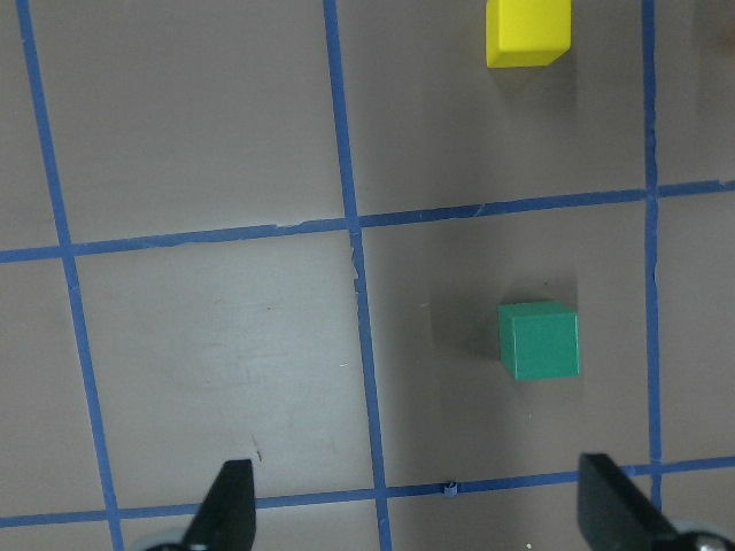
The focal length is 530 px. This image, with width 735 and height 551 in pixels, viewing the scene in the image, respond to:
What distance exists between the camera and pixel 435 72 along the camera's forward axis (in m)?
0.42

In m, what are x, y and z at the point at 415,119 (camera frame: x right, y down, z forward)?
(0.035, -0.125, 0.422)

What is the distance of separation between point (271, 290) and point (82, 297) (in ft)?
0.52

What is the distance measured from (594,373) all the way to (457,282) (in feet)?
0.46

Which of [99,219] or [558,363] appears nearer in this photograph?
[558,363]

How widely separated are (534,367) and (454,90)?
0.734 ft

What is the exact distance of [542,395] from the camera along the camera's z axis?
454 mm

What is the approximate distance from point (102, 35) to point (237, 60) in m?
0.11

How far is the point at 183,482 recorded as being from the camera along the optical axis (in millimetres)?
469

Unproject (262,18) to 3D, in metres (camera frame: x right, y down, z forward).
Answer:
(-0.084, -0.201, 0.412)

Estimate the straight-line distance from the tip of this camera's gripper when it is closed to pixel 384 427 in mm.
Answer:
308

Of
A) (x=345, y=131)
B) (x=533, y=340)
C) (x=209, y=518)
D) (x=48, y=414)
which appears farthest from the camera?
(x=48, y=414)

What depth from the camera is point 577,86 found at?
0.42m

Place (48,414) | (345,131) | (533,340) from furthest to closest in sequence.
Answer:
(48,414) > (345,131) > (533,340)

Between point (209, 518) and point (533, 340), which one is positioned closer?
point (209, 518)

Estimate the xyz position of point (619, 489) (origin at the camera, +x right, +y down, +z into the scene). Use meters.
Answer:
(0.058, 0.049, 0.123)

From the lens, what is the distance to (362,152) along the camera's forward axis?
0.43 metres

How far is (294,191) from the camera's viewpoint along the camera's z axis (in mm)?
432

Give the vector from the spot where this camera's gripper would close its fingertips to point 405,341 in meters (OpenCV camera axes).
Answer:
(0.017, -0.004, 0.289)

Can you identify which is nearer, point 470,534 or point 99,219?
point 99,219

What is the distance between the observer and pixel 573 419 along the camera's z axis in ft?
1.50

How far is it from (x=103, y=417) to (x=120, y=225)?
0.17 m

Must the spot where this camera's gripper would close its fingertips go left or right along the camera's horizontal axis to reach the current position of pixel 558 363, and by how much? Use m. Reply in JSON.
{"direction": "right", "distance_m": 0.128}

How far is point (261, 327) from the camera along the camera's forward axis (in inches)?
17.66

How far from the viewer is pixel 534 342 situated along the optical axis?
15.64 inches

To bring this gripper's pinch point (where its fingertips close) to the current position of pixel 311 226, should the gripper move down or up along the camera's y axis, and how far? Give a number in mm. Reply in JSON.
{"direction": "up", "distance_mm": 99}

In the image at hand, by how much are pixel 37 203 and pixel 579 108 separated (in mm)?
444
